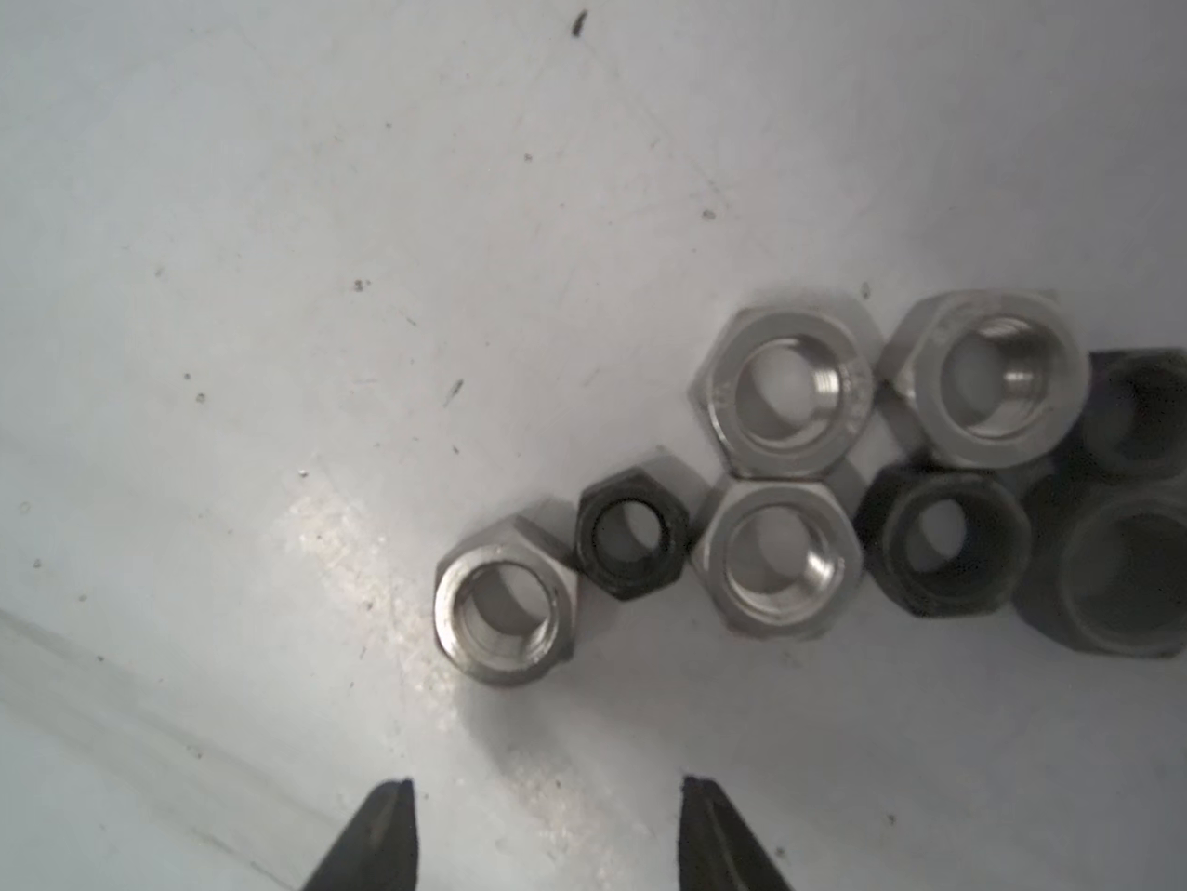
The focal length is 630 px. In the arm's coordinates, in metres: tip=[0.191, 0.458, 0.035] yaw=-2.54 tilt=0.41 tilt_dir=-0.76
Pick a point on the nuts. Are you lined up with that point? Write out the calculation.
Nuts: pixel (778, 554)
Going straight down, the gripper lands at: (568, 756)
Gap right in the picture ≈ 0.035 m
Gap up in the picture ≈ 0.035 m
Picture right, in the arm's axes = (cos(yaw), sin(yaw)) = (cos(-2.54), sin(-2.54)) = (-0.824, -0.566)
Picture up, in the arm's axes = (-sin(yaw), cos(yaw)) = (0.566, -0.824)
Move = gap right × picture right + gap up × picture up = 0.035 × (-0.824, -0.566) + 0.035 × (0.566, -0.824) = (-0.009, -0.049) m
Goal = tip + move = (0.191, 0.458) + (-0.009, -0.049) = (0.182, 0.409) m
Distance to move = √((-0.009)² + (-0.049)²) = 0.050 m
Lined up (within 0.02 m)? 0.050 ≥ 0.02, so no
